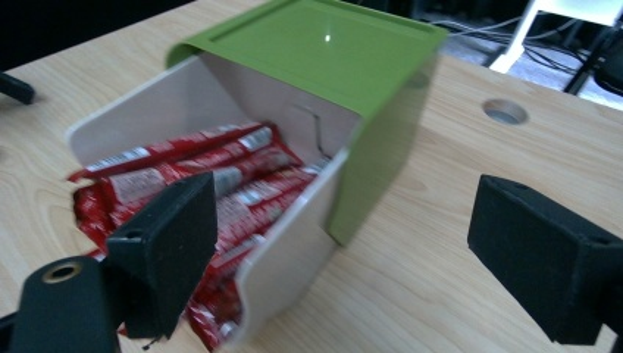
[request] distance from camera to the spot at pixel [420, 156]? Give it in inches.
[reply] The camera is 12.5 in from the spot at pixel [420, 156].
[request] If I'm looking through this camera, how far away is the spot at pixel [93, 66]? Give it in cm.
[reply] About 43.0 cm from the camera.
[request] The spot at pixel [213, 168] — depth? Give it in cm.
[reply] Roughly 21.5 cm from the viewpoint.
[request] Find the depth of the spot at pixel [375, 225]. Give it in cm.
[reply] Depth: 26.3 cm.
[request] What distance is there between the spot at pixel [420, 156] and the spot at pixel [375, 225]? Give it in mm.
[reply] 99 mm or so.
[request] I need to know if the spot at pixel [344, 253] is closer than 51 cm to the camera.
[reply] Yes
